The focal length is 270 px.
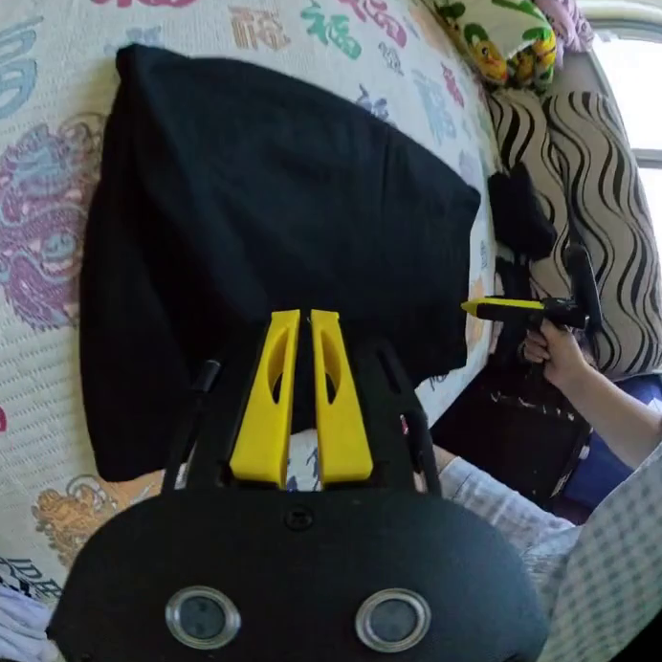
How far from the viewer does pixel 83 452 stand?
148 mm

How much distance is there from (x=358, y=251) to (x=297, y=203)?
91mm

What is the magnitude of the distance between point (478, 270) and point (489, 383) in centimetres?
44.6

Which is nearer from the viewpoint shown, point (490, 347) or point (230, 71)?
point (230, 71)

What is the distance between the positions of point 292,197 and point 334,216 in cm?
5.3

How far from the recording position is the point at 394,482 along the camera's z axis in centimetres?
6.2

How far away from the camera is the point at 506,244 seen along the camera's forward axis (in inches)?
27.00

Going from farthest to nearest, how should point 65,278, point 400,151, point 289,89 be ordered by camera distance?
1. point 400,151
2. point 289,89
3. point 65,278

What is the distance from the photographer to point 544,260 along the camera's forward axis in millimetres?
775

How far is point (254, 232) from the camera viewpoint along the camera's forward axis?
0.683 ft

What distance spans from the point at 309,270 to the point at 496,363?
2.340ft

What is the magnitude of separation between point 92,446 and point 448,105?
80.6 cm

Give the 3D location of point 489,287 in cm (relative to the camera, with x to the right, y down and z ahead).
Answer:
(42.5, -10.8, 64.6)

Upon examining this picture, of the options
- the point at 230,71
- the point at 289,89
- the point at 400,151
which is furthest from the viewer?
the point at 400,151

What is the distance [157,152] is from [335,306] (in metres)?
0.218

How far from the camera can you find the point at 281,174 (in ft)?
0.705

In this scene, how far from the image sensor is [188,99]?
0.145 m

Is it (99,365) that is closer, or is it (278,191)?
(99,365)

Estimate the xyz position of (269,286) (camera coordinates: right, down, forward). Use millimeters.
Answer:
(-54, -39, 228)

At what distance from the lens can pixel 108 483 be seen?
163 millimetres

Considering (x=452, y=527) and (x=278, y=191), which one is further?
(x=278, y=191)

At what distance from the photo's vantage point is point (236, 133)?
18.1cm

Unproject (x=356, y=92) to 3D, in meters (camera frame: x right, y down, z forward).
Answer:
(0.041, -0.304, 0.260)
